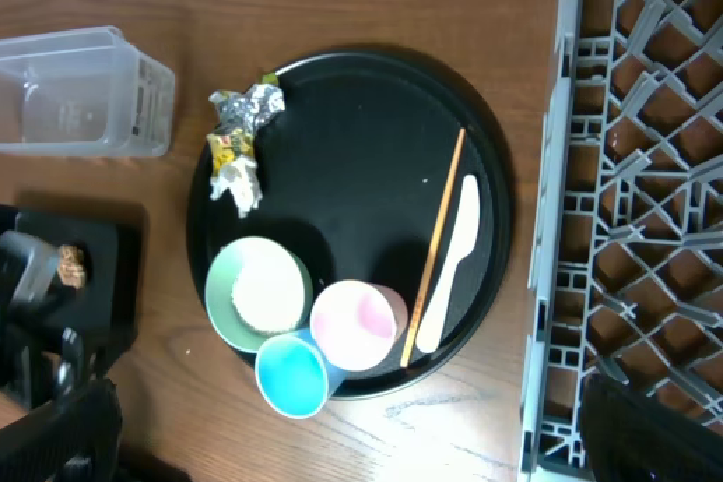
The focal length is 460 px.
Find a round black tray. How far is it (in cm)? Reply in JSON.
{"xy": [355, 147], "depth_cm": 47.9}
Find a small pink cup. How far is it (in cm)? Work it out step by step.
Location: (358, 315)
Endpoints: (311, 314), (398, 336)
Span in pixels = √((398 − 311)² + (336 − 314)²) = 90 px
Physical span ≈ 7.9 cm
Depth = focal length × physical span ÷ span in pixels = 460 × 7.9 ÷ 90 = 40.4 cm
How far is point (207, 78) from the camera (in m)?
0.553
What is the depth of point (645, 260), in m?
0.380
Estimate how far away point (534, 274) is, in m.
0.369
